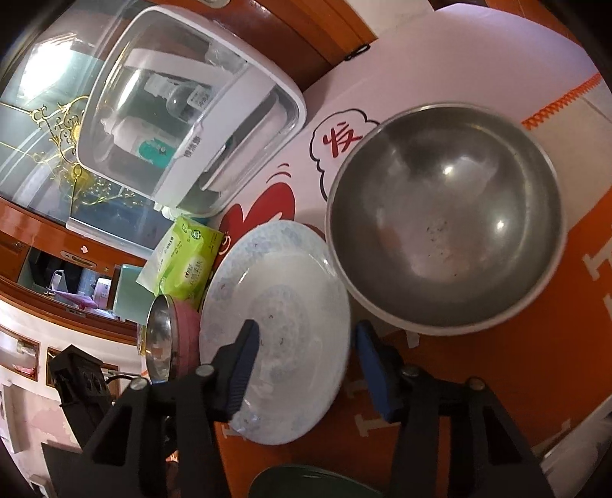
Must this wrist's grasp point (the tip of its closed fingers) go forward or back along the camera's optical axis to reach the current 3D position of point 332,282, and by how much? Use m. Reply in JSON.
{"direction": "forward", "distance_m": 0.026}

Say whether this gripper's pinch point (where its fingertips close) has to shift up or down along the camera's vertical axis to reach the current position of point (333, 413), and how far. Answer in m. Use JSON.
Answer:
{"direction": "down", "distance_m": 0.066}

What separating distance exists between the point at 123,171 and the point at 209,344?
27.9 centimetres

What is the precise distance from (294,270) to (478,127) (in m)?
0.160

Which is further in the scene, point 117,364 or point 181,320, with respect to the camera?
point 117,364

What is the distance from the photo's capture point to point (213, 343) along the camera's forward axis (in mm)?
217

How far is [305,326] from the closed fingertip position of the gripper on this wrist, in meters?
0.044

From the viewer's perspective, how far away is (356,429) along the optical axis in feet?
0.399

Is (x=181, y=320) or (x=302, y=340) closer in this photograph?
(x=302, y=340)

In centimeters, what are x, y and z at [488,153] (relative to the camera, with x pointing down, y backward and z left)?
(-5.1, -7.4, -8.3)

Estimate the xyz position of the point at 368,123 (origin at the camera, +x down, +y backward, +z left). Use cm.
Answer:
(-13.9, -19.6, -6.1)

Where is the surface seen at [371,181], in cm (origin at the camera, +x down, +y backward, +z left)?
(-4.3, -11.2, -3.3)

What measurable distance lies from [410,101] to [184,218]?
319 millimetres

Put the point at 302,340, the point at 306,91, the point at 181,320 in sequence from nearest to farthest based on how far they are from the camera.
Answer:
the point at 302,340 < the point at 181,320 < the point at 306,91

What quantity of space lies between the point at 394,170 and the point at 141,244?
1.943ft

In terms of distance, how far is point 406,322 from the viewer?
0.245ft

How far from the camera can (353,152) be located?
114 millimetres

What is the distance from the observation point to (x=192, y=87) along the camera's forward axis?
19.1cm

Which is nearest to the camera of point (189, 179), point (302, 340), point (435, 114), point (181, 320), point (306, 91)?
point (435, 114)

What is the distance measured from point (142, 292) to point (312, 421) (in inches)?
14.76

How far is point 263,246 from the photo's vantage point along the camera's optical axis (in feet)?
0.675

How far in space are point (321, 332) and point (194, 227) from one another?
23.5 cm

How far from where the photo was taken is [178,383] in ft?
0.231

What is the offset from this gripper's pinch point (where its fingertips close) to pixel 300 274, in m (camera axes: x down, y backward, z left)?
(-0.029, -0.053, 0.006)

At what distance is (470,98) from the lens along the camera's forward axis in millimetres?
124

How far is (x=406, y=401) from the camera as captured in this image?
0.065m

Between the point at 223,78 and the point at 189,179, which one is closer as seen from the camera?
the point at 223,78
